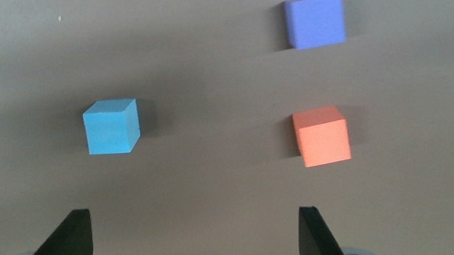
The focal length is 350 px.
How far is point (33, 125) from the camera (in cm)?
54.6
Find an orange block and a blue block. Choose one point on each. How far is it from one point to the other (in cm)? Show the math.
Orange block: pixel (321, 136), depth ≈ 47.4 cm
Blue block: pixel (113, 125), depth ≈ 47.6 cm
Gap in the image plane ≈ 28.2 cm
Depth gap = 47.6 - 47.4 = 0.2 cm
Total distance = √(gap in the image plane² + depth gap²) = √(28.2² + 0.2²) = 28.2 cm
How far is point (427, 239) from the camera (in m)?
0.584
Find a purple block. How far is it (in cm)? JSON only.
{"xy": [316, 20], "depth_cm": 43.0}
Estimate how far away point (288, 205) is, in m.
0.575
